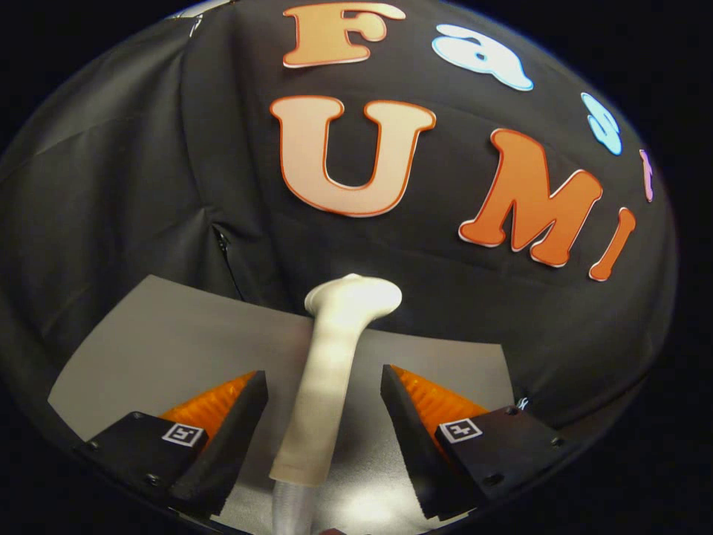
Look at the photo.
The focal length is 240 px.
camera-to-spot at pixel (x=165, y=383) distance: 16.0 cm
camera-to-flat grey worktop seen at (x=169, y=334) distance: 21.5 cm
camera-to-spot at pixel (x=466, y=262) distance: 60.0 cm
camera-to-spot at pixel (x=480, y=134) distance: 38.0 cm
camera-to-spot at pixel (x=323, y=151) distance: 46.1 cm
